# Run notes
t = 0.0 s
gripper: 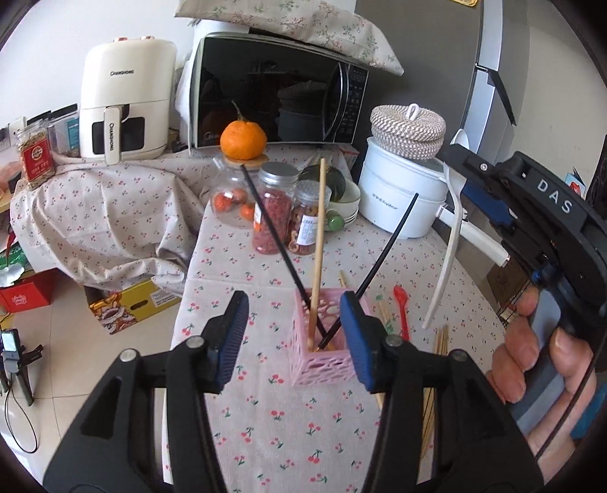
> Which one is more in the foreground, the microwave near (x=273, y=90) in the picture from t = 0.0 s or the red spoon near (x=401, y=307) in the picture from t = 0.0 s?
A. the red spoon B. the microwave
A.
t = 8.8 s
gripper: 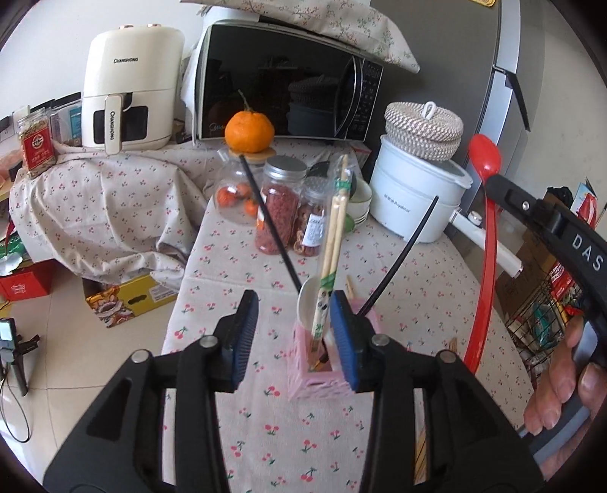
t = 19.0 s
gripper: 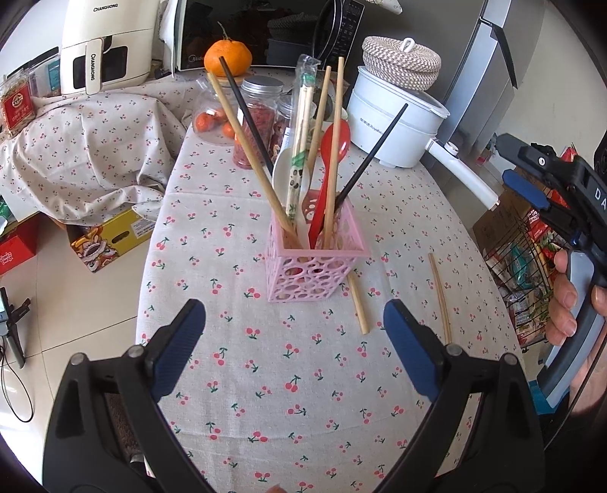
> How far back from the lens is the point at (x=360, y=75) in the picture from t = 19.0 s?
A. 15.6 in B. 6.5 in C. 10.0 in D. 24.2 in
A.
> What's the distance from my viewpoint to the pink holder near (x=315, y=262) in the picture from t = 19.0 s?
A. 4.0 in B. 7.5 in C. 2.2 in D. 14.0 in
B.
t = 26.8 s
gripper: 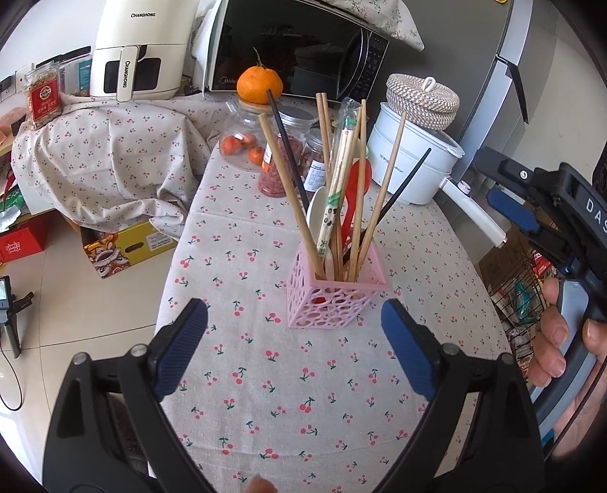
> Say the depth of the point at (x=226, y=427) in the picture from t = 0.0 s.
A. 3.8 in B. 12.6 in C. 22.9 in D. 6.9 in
D.
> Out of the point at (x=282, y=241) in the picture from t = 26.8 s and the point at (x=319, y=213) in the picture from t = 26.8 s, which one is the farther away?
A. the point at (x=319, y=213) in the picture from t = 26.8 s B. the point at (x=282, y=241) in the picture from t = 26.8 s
B.
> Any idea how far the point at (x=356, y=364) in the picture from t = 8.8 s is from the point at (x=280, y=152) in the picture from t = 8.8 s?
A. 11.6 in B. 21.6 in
B.
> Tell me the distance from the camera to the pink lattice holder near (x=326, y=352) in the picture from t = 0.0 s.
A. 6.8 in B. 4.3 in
A.
